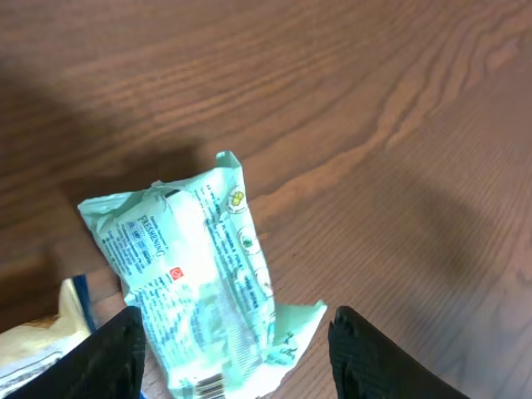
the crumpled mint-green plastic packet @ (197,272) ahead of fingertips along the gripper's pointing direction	5.4 cm
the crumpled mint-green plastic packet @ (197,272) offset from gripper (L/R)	Left: 1.5 cm
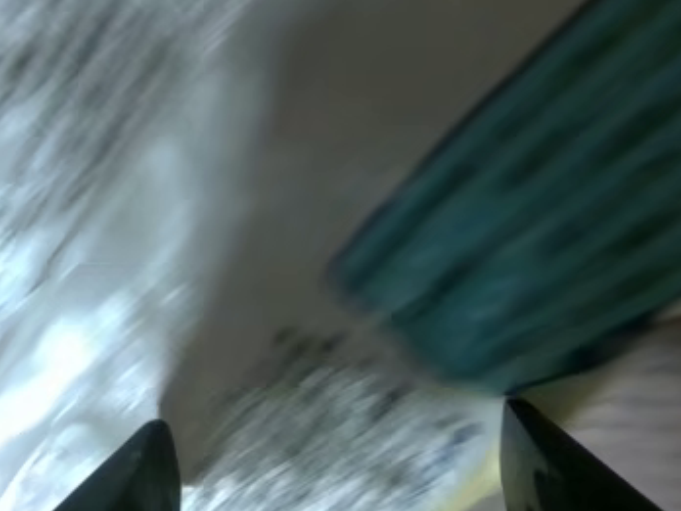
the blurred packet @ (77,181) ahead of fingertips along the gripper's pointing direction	5.5 cm
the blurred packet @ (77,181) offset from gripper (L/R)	Left: 5.3 cm
